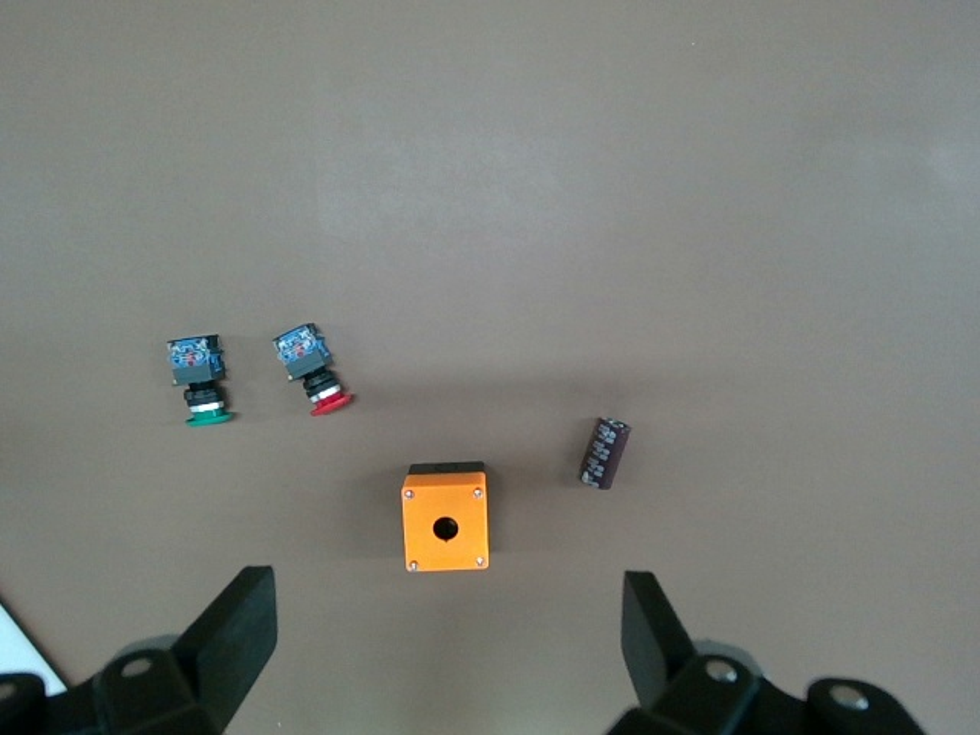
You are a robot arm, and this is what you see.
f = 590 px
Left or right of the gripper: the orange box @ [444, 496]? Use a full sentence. From the hand's current position, the orange box @ [444, 496] is to the left.
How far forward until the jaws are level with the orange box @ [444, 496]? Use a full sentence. Counting only the direction the gripper points, the orange box @ [444, 496] is ahead of the jaw tips by 335 mm.
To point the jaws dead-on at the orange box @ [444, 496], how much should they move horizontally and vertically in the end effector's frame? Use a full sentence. In the gripper frame, pointing the fingers straight at the orange box @ [444, 496] calls for a shift of 28 mm to the left and 88 mm down.
